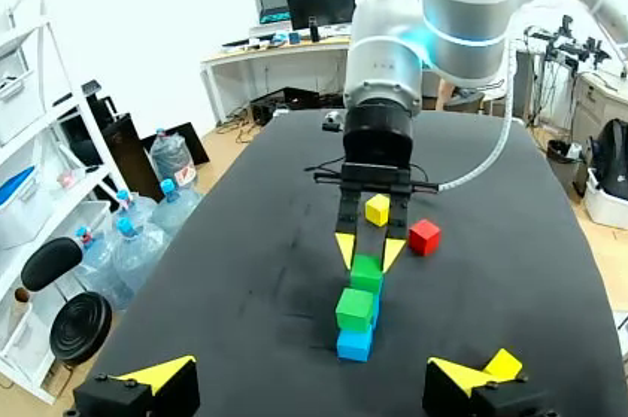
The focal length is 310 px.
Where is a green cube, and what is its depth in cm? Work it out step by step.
Location: (357, 304)
Endpoints: (351, 331), (358, 290)
Span in pixels = sqrt((358 - 351)**2 + (331 - 290)**2) = 42 px
Actual span ~ 4.1 cm
Distance from the camera = focal length * actual span / span in pixels = 310 * 4.1 / 42 = 30.3 cm
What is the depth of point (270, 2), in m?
2.68
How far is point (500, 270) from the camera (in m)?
0.36
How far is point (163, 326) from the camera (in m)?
0.38
